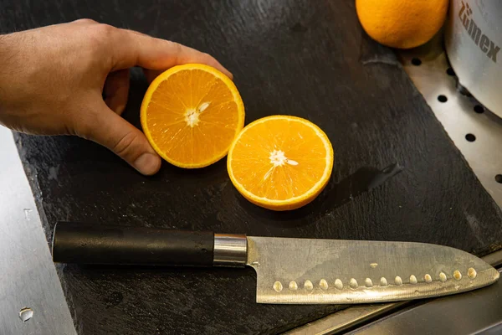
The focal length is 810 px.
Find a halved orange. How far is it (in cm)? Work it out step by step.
Location: (280, 162)
Edge pixels: (227, 167), (332, 157)
Size in pixels = √((332 - 227)² + (167 - 157)²) = 105 px
True size ≈ 7.7 cm
Distance from the camera = focal length × true size / size in pixels = 810 × 7.7 / 105 = 59.4 cm
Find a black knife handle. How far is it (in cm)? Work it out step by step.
Location: (130, 245)
Edge pixels: (53, 242), (212, 249)
Size in pixels = √((212 - 53)² + (249 - 242)²) = 159 px
True size ≈ 11.0 cm
Distance from the camera = focal length × true size / size in pixels = 810 × 11.0 / 159 = 56.0 cm
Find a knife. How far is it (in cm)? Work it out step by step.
Location: (286, 262)
Edge pixels: (55, 242), (497, 279)
Size in pixels = √((497 - 55)² + (279 - 242)²) = 444 px
True size ≈ 30.9 cm
Distance from the camera = focal length × true size / size in pixels = 810 × 30.9 / 444 = 56.4 cm
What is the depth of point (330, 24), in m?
0.68
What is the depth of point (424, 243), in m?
0.58
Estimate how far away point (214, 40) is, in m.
0.68
